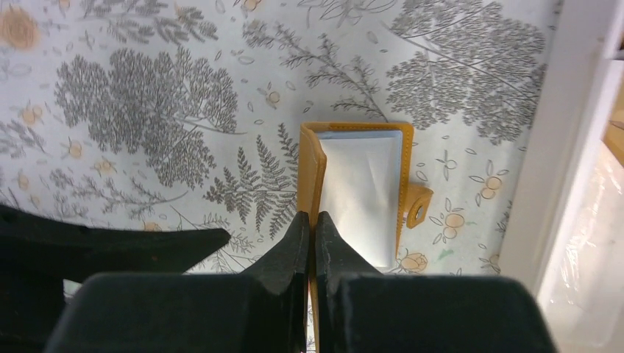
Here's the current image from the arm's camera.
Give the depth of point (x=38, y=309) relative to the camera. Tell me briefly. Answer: Looking through the camera, point (x=38, y=309) is about 5.9 in away.
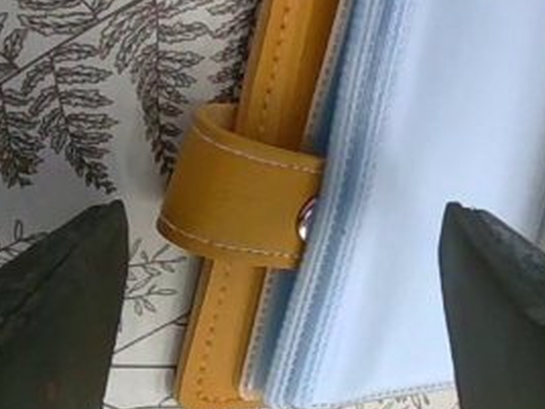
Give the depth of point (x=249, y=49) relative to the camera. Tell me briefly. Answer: Looking through the camera, point (x=249, y=49) is about 6.1 in away.
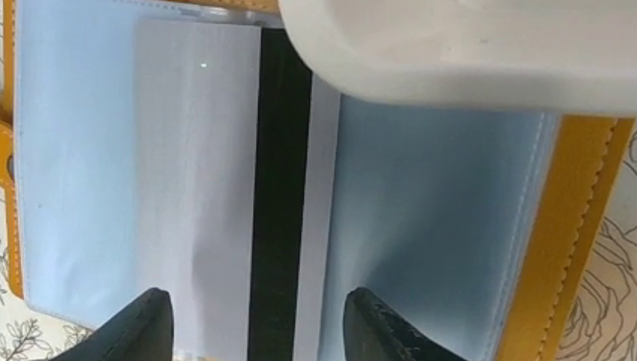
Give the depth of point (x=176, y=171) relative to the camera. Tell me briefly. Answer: Looking through the camera, point (x=176, y=171) is about 6.2 in away.
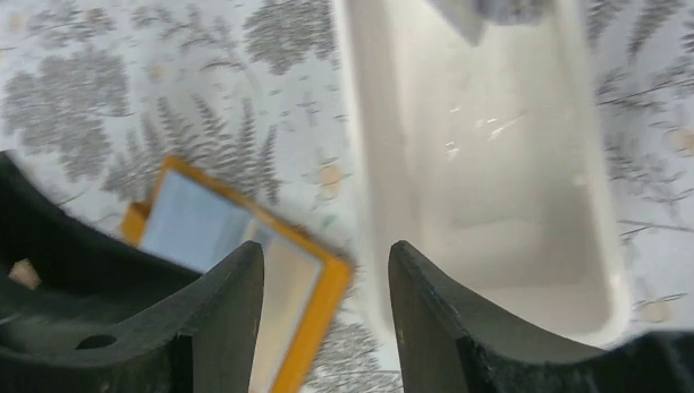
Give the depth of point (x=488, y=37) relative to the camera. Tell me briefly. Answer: Looking through the camera, point (x=488, y=37) is about 9.7 in away.
